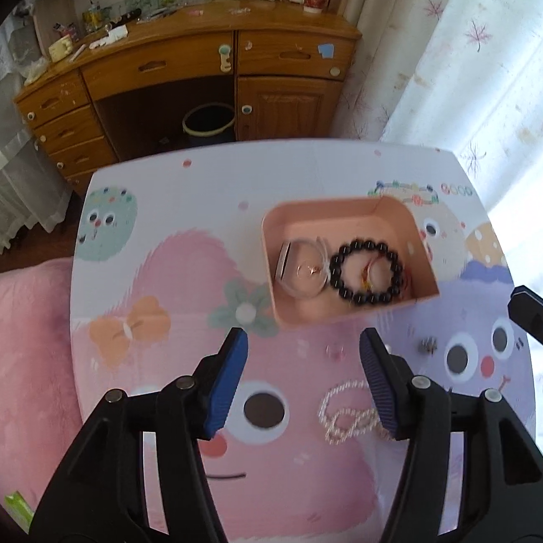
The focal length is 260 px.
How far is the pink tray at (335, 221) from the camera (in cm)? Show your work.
Real size ≈ 13.1 cm
Edges: (339, 199), (357, 312)
Apparent size = √((357 − 339)² + (312 − 199)²) = 114 px
Distance from the camera = focal length × real size / apparent size = 260 × 13.1 / 114 = 29.9 cm
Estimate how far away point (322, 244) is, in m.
0.30
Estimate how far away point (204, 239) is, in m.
0.28
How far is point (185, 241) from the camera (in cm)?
28.0
